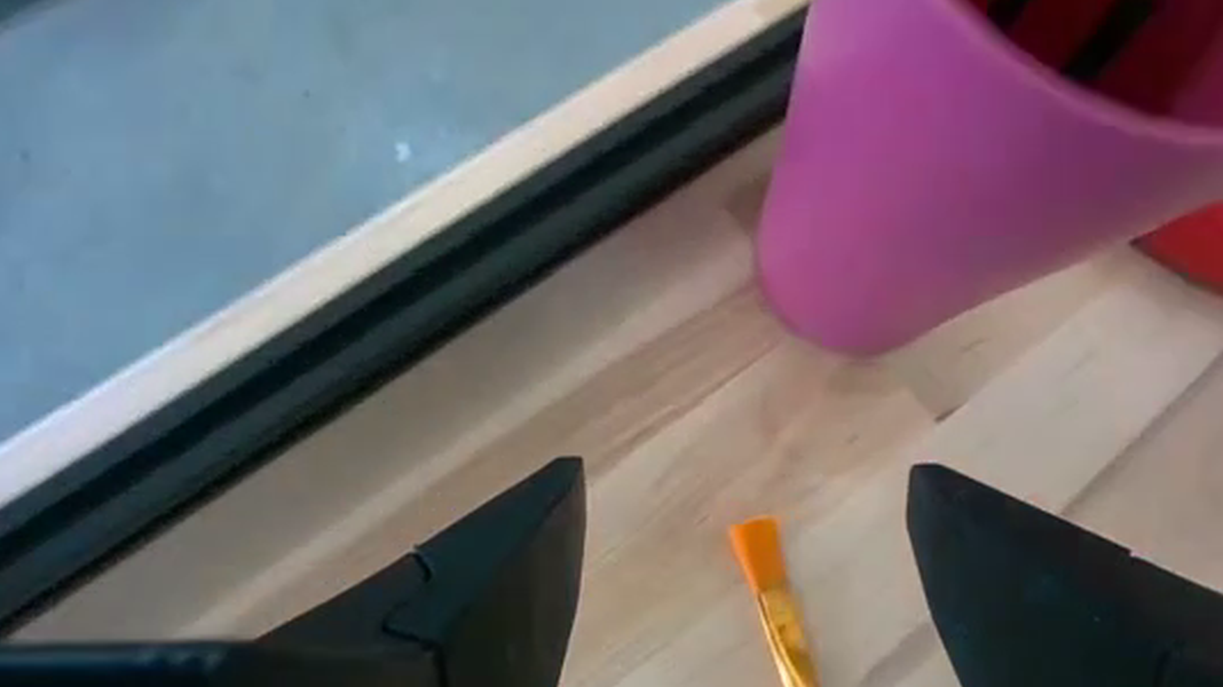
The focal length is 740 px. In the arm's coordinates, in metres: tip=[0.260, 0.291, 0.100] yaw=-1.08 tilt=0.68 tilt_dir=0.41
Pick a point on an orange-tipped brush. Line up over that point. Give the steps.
Orange-tipped brush: pixel (777, 635)
Spot straight below the gripper: (702, 544)
Gap right in the picture ≈ 0.018 m
Gap up in the picture ≈ -0.022 m
Picture right, in the arm's axes = (cos(yaw), sin(yaw)) = (cos(-1.08), sin(-1.08)) = (0.471, -0.882)
Picture up, in the arm's axes = (-sin(yaw), cos(yaw)) = (0.882, 0.471)
Move = gap right × picture right + gap up × picture up = 0.018 × (0.471, -0.882) + (-0.022) × (0.882, 0.471) = (-0.011, -0.026) m
New position = tip + move = (0.260, 0.291) + (-0.011, -0.026) = (0.249, 0.265) m
Distance to move = √((-0.011)² + (-0.026)²) = 0.028 m
Lined up before the move (within 0.02 m)? 0.028 ≥ 0.02, so no
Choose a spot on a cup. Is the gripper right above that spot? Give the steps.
Cup: pixel (1020, 113)
Spot straight below the gripper: (702, 544)
Gap right in the picture ≈ 0.029 m
Gap up in the picture ≈ 0.039 m
Picture right, in the arm's axes = (cos(yaw), sin(yaw)) = (cos(-1.08), sin(-1.08)) = (0.471, -0.882)
Picture up, in the arm's axes = (-sin(yaw), cos(yaw)) = (0.882, 0.471)
Move = gap right × picture right + gap up × picture up = 0.029 × (0.471, -0.882) + 0.039 × (0.882, 0.471) = (0.048, -0.007) m
New position = tip + move = (0.260, 0.291) + (0.048, -0.007) = (0.308, 0.284) m
Distance to move = √(0.048² + (-0.007)²) = 0.049 m
Lined up (within 0.02 m)? 0.049 ≥ 0.02, so no
